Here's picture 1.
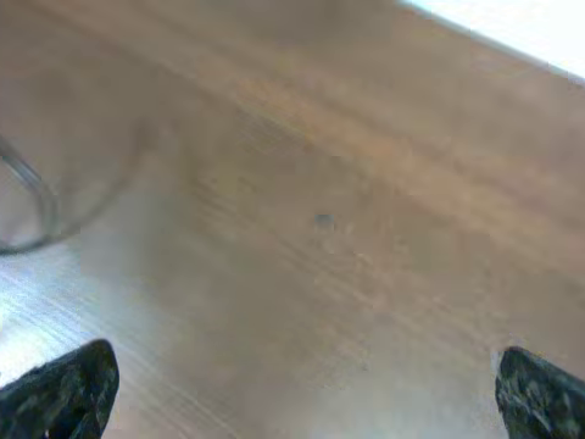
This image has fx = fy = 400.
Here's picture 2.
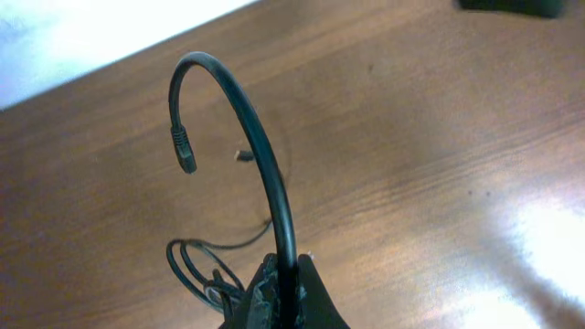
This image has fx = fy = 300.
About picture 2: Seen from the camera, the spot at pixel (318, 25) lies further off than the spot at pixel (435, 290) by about 0.08 metres.
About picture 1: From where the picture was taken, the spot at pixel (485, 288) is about 0.30 metres away.
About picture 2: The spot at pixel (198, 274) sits 0.47 metres from the camera.
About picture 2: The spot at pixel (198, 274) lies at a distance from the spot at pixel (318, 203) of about 0.22 metres.
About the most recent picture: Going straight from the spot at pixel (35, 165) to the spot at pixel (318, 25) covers 0.56 metres.
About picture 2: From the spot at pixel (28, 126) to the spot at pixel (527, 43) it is 0.88 metres.
